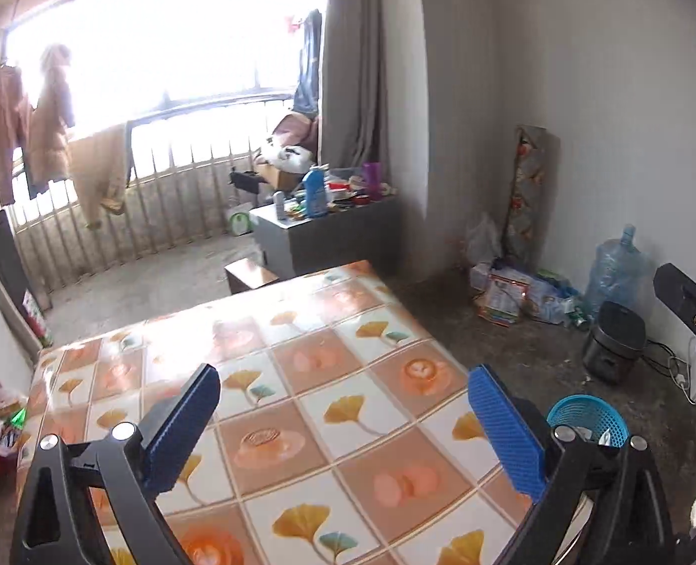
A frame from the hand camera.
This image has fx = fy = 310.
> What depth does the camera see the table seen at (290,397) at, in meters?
Its depth is about 0.34 m.
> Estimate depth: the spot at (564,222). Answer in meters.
The camera is 1.28 m from the spot at (564,222).
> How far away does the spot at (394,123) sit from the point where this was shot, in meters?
Depth: 1.34 m.
